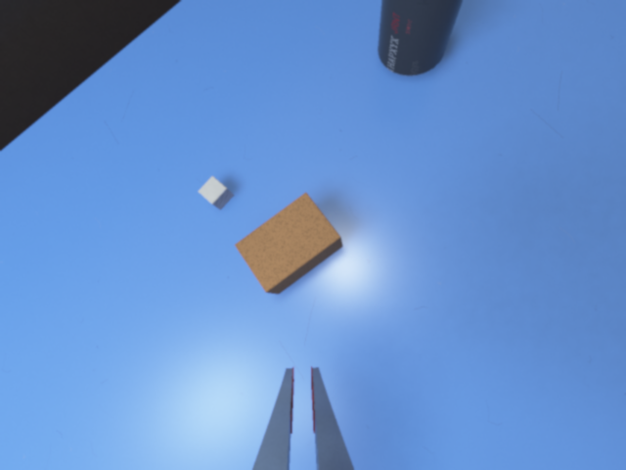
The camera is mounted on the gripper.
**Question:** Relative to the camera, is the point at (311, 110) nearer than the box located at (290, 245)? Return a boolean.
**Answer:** false

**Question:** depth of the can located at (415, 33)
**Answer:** 292 millimetres

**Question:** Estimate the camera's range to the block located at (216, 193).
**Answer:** 326 millimetres

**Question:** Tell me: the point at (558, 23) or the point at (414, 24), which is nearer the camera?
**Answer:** the point at (414, 24)

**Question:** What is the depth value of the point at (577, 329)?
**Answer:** 275 millimetres

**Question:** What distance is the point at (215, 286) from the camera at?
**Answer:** 328 millimetres

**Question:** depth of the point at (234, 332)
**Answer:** 315 millimetres

